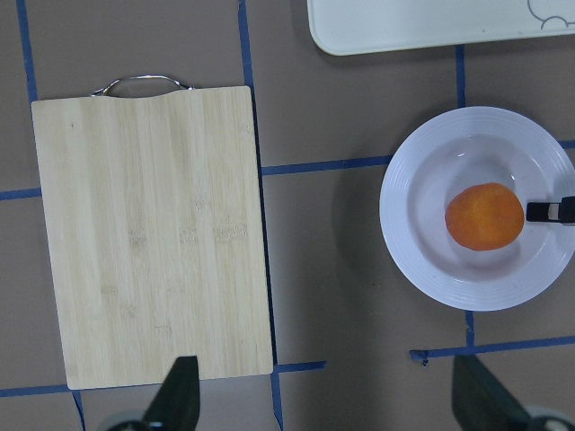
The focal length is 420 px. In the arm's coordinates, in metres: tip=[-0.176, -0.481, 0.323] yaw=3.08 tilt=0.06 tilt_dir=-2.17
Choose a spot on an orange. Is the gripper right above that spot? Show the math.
Orange: pixel (483, 215)
Spot straight below the gripper: (293, 249)
Offset right in the picture ≈ 0.197 m
Offset up in the picture ≈ 0.039 m
Picture right, in the arm's axes = (cos(yaw), sin(yaw)) = (cos(3.08), sin(3.08)) = (-0.998, 0.062)
Picture up, in the arm's axes = (-sin(yaw), cos(yaw)) = (-0.062, -0.998)
Move = offset right × picture right + offset up × picture up = 0.197 × (-0.998, 0.062) + 0.039 × (-0.062, -0.998) = (-0.199, -0.027) m
New position = tip + move = (-0.176, -0.481) + (-0.199, -0.027) = (-0.375, -0.508) m
Length of the move = √((-0.199)² + (-0.027)²) = 0.201 m
Lined up (within 0.02 m)? 0.201 ≥ 0.02, so no
